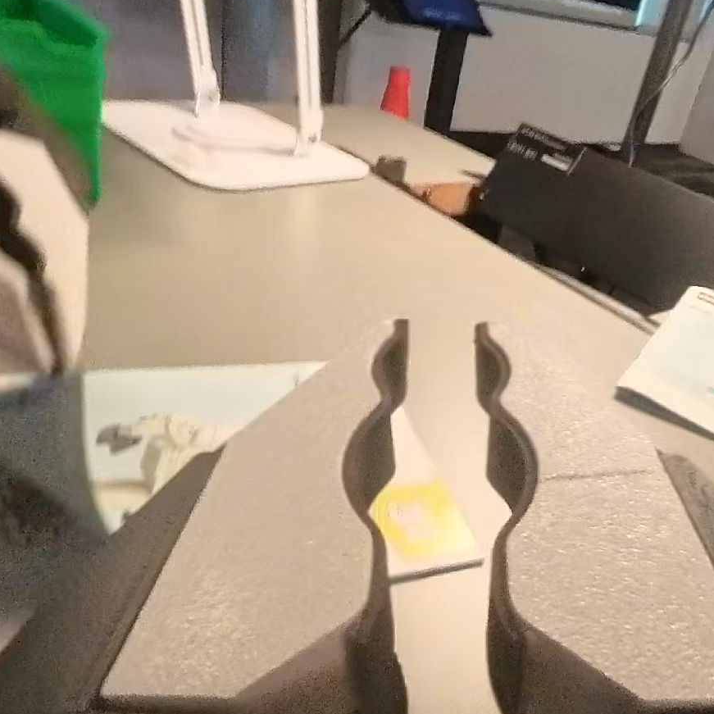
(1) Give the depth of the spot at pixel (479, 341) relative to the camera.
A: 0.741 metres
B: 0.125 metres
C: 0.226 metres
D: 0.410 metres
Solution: B
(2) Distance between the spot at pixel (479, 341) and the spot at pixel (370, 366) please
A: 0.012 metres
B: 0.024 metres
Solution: B
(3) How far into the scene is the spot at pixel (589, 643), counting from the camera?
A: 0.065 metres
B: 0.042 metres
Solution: A
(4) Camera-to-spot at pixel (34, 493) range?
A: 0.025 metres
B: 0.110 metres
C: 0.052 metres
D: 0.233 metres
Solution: D
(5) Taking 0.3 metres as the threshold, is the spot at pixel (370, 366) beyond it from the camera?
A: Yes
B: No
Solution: B
